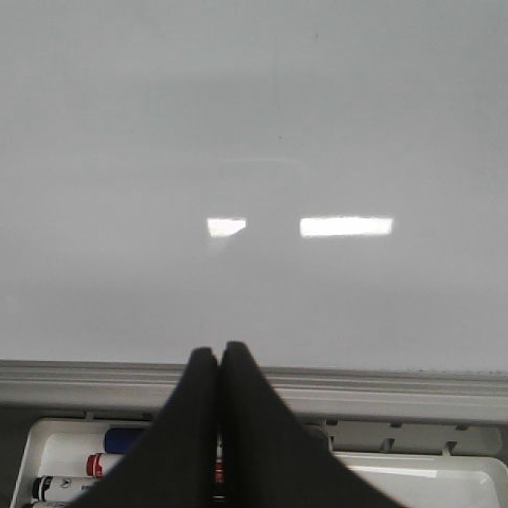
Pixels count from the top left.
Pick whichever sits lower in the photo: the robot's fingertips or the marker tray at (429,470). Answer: the marker tray at (429,470)
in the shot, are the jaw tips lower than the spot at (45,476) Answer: no
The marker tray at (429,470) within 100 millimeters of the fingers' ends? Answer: no
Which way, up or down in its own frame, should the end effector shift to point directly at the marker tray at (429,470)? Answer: down
